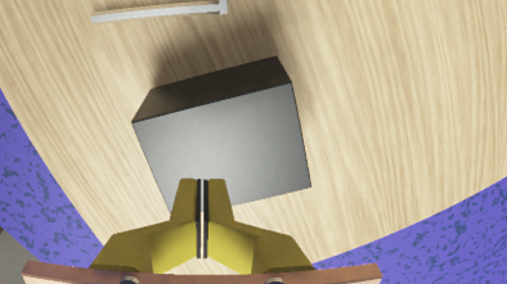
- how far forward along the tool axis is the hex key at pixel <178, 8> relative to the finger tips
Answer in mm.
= 94
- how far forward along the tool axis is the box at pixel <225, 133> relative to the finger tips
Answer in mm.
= 49
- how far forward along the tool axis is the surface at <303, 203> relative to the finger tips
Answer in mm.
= 99
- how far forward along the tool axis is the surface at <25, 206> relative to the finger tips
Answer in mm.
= 112
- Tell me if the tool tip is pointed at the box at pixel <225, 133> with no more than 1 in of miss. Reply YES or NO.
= YES.
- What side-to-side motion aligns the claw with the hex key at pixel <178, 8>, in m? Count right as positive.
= -0.014
